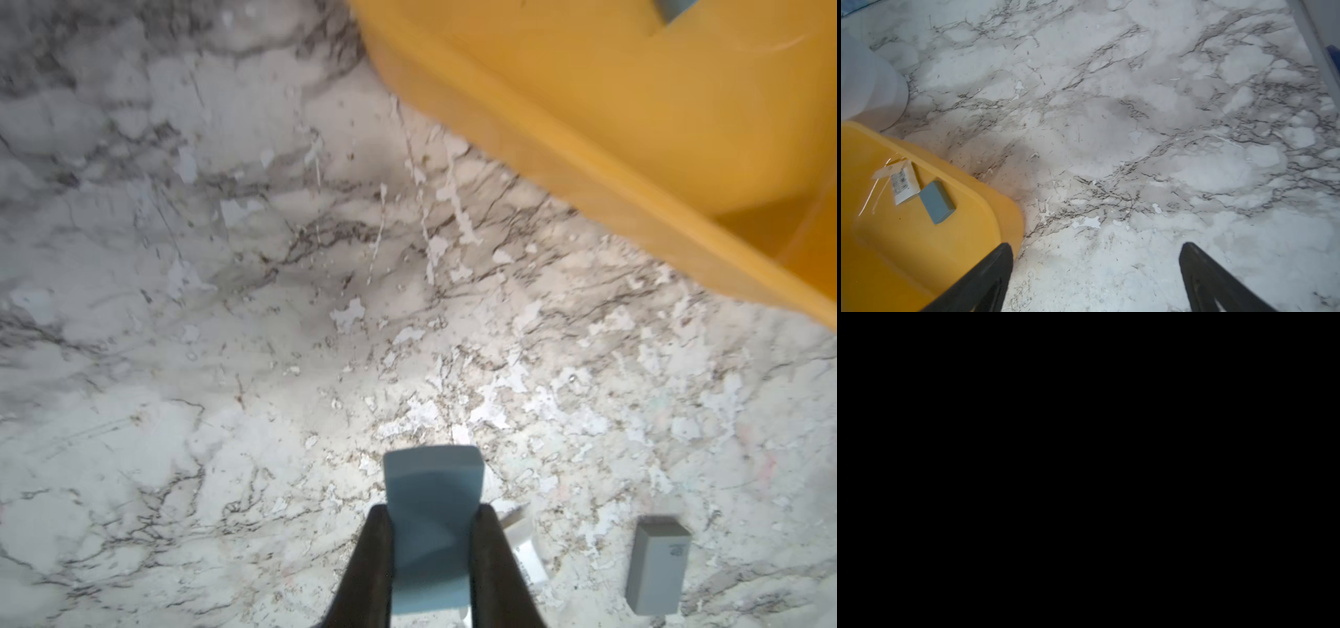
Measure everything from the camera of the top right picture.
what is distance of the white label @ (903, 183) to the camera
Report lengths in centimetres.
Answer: Seen from the camera, the white label @ (903, 183) lies at a depth of 22.2 cm.
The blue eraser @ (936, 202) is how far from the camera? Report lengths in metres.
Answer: From the lens, the blue eraser @ (936, 202) is about 0.213 m away.
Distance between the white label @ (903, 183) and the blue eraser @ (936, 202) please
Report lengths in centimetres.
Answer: From the white label @ (903, 183) to the blue eraser @ (936, 202) it is 5.5 cm.
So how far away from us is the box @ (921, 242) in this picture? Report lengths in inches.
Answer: From the viewpoint of this photo, the box @ (921, 242) is 8.6 in away.
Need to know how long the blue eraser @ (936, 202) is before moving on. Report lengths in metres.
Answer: Along its longest axis, the blue eraser @ (936, 202) measures 0.048 m.
